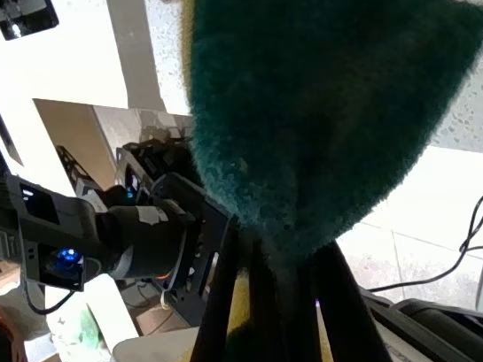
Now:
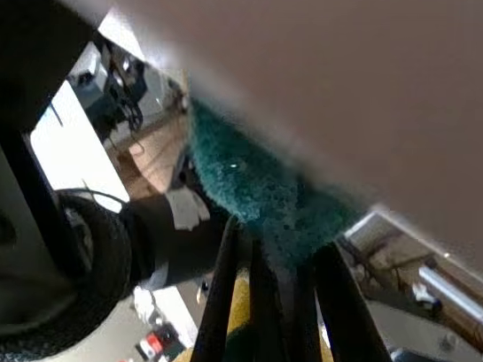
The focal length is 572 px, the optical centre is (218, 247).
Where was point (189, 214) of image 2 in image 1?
[151, 218]
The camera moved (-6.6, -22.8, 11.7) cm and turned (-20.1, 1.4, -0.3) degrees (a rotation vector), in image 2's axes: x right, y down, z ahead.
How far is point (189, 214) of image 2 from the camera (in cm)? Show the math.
Same point in image 1: (151, 218)
Lens distortion: small
With the camera's turn undone = (151, 218) rotated by (20.1, -1.4, 0.3) degrees = (131, 3)
Shift in y = 3 - 214 = -211 px
Pixels from centre = 3 - 247 = -244 px
Depth = (focal length × move down - pixels from centre × move ahead) / shift = (572 × (-22.8) - (-244) × 11.7) / (-211) = (-13041.6 - (-2854.8)) / (-211) = -10186.8 / (-211) = 48.3 cm
